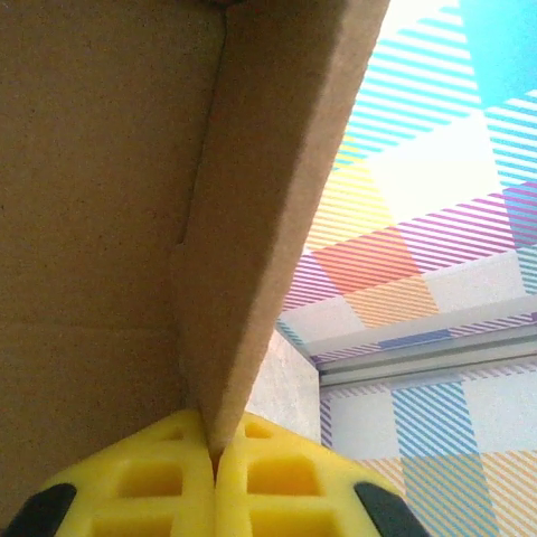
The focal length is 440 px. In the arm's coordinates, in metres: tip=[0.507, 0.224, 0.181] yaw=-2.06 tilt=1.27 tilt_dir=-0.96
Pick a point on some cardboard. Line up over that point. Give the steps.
Cardboard: pixel (33, 134)
Spot straight below the gripper: (16, 464)
Gap right in the image ~ -0.044 m (measured in the arm's xy plane; from this camera angle, the point appears right of the landing spot)
Gap up in the image ~ 0.066 m
Image right, in the arm's axes = (cos(yaw), sin(yaw)) = (cos(-2.06), sin(-2.06)) = (-0.470, -0.883)
Image up, in the arm's axes = (-sin(yaw), cos(yaw)) = (0.883, -0.470)
Move = gap right * image right + gap up * image up = -0.044 * (-0.470, -0.883) + 0.066 * (0.883, -0.470) = (0.079, 0.008) m
Target = tip + move = (0.507, 0.224) + (0.079, 0.008) = (0.586, 0.232) m
Length of the move = sqrt(0.079**2 + 0.008**2) = 0.079 m
Lined up before moving (within 0.02 m)? 0.079 >= 0.02, so no
